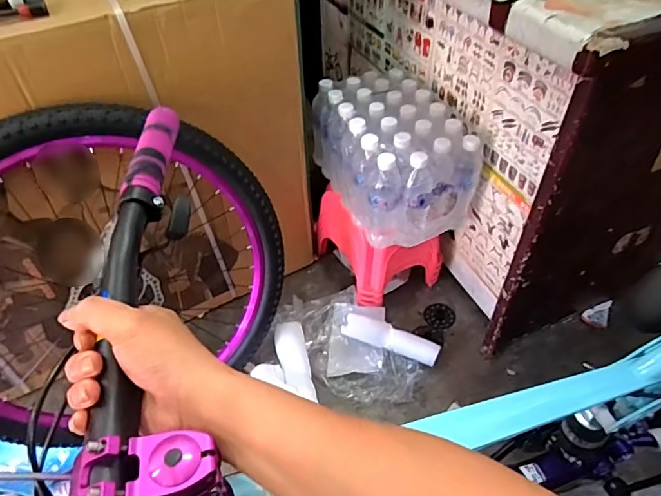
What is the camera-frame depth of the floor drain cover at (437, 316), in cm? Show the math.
Edges: (422, 316), (456, 316)
Actual size across the line of sight ≈ 8.3 cm
Apparent size = 456 − 422 = 34 px
Focal length ≈ 490 px
Depth = focal length × actual size / apparent size = 490 × 8.3 / 34 = 119.6 cm
